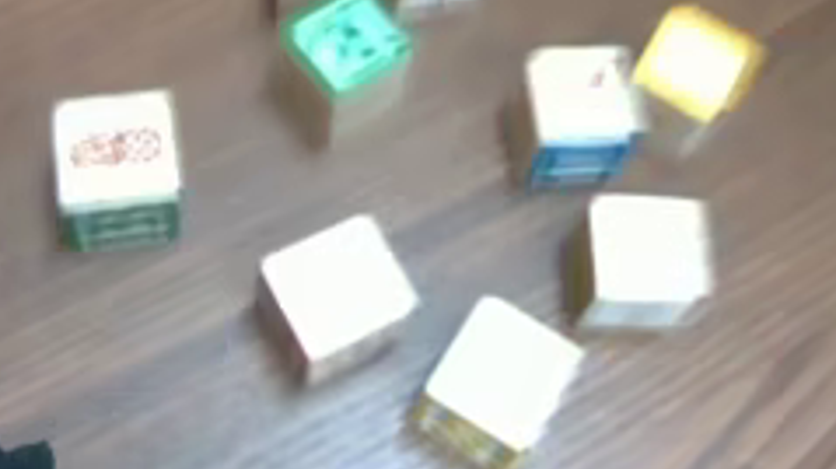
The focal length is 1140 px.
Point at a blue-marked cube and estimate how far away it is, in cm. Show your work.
Pixel: (578, 103)
Endpoints: (580, 47), (580, 183)
Size in the image = 183 - 47 = 136 px
Real size ~ 4.3 cm
Depth = focal length * real size / size in the image = 1140 * 4.3 / 136 = 36.0 cm
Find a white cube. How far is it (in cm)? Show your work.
Pixel: (337, 288)
Endpoints: (278, 327), (400, 266)
Size in the image = sqrt((400 - 278)**2 + (327 - 266)**2) = 136 px
Real size ~ 3.5 cm
Depth = focal length * real size / size in the image = 1140 * 3.5 / 136 = 29.3 cm
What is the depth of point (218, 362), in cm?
31.2
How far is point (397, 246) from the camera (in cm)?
34.2
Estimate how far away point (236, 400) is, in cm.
30.9
